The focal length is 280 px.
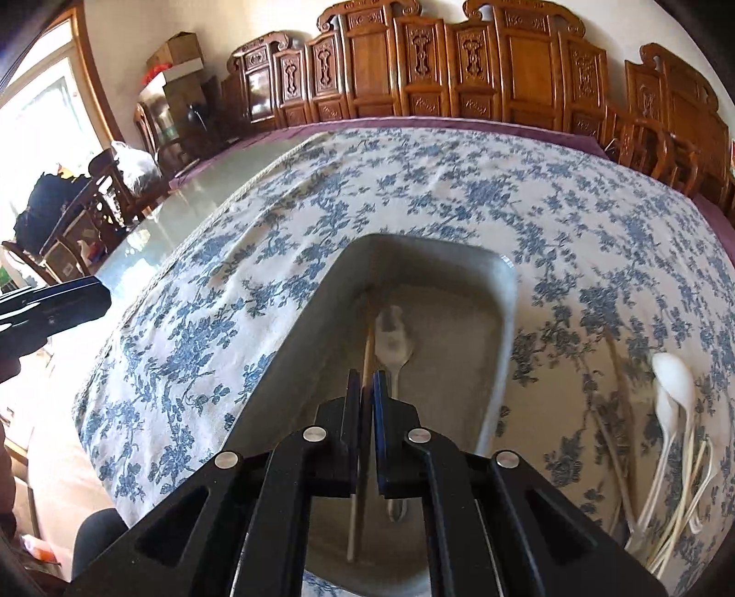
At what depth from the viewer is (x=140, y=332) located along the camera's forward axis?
10.82 inches

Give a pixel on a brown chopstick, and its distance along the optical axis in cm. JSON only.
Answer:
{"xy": [367, 340], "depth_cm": 20.8}

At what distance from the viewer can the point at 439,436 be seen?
77 millimetres

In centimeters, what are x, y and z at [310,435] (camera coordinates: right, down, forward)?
(-1.7, 3.7, 7.8)

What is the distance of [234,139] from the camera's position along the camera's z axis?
140.0cm

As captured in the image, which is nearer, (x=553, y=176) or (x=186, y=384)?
(x=186, y=384)

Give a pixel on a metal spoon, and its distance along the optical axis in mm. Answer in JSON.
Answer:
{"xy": [394, 335], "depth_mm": 207}

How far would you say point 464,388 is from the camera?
0.175 metres

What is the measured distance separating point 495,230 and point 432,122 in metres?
0.906

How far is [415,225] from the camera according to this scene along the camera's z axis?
296 millimetres

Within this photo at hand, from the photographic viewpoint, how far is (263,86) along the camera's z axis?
117.1 centimetres

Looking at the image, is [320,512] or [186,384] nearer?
[320,512]

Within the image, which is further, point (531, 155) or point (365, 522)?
point (531, 155)

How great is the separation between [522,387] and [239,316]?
0.821ft

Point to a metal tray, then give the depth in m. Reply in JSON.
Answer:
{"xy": [299, 367], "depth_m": 0.174}

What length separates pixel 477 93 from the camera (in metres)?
0.841

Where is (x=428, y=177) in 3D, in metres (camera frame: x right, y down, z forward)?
(0.088, -0.186, 0.362)

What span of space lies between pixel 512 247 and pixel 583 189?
224 millimetres

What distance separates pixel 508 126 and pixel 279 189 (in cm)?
91.1

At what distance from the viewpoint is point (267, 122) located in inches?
51.96
